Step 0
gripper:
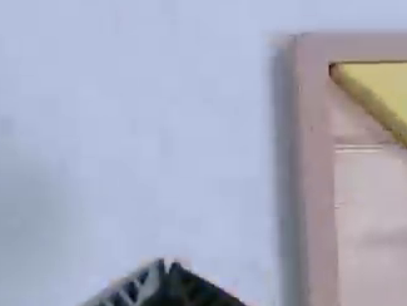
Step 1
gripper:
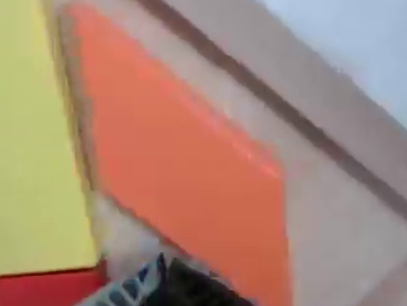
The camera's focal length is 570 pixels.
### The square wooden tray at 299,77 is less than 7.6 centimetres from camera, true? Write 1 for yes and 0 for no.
0

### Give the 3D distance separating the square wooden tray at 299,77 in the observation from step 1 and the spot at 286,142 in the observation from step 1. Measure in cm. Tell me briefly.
Somewhere around 1.4 centimetres.

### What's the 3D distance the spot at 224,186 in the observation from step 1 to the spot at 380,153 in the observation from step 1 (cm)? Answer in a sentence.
It's about 3.0 centimetres.

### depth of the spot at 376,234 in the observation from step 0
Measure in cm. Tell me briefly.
Approximately 17.4 centimetres.

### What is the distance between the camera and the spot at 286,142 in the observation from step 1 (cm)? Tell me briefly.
Maybe 11.0 centimetres.

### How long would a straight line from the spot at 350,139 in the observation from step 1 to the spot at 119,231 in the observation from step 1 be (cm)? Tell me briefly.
Looks like 4.9 centimetres.

